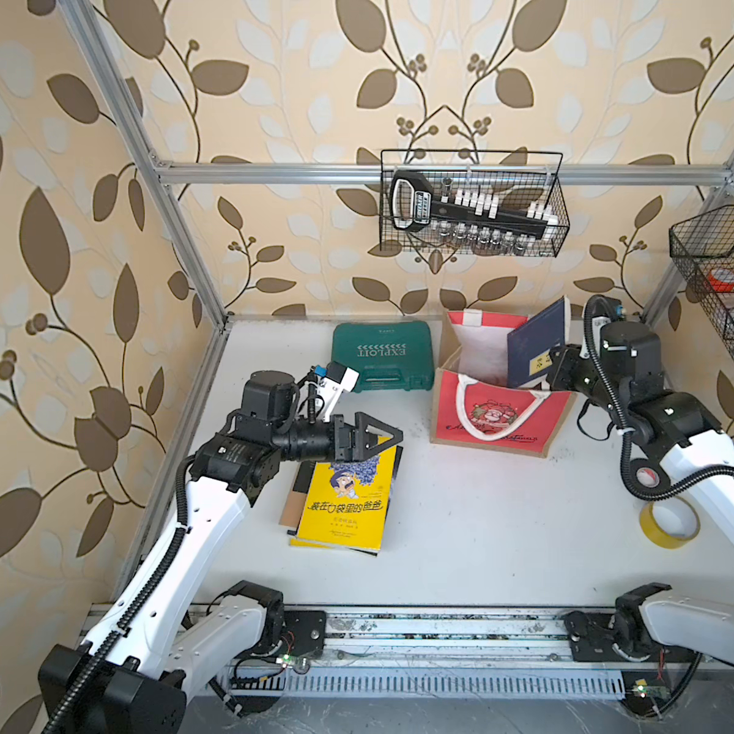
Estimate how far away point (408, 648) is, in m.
0.74
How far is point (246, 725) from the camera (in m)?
0.68
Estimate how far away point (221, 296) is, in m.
1.22
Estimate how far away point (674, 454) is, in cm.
49.6
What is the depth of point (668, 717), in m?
0.68
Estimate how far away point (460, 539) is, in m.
0.87
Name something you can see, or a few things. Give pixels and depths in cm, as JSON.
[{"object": "red tape roll", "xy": [720, 279], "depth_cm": 81.6}, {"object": "black brown cover book", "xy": [290, 515], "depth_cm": 79.2}, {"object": "black socket wrench set", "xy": [470, 214], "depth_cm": 84.4}, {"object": "aluminium base rail", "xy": [400, 651], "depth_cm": 73.7}, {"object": "aluminium frame", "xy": [167, 174], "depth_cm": 92.4}]
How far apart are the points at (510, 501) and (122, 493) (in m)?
0.76
